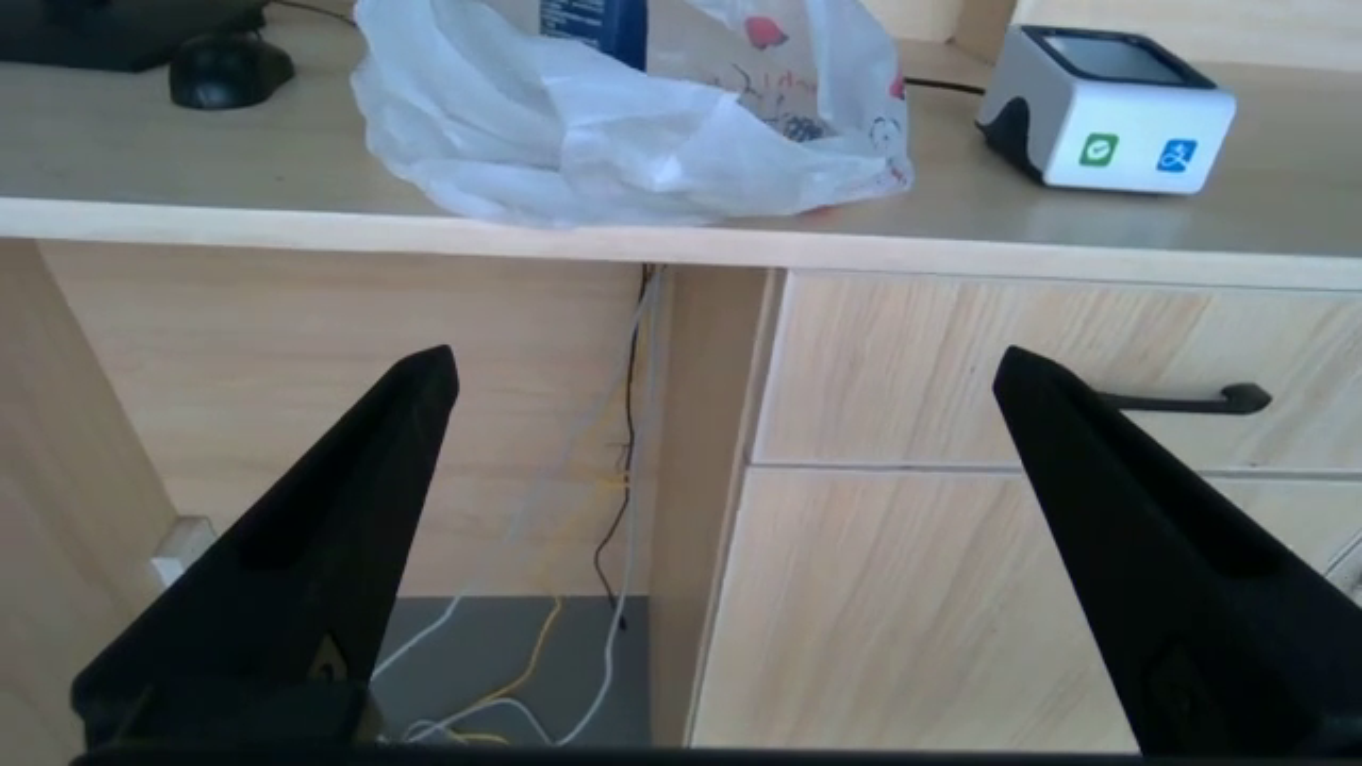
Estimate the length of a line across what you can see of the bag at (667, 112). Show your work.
Actual size ≈ 28.7 cm
Opposite edges: (362, 112), (907, 112)
Size in the image = 907 − 362 = 545 px
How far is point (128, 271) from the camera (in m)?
0.809
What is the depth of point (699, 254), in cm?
31.6
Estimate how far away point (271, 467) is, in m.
1.005
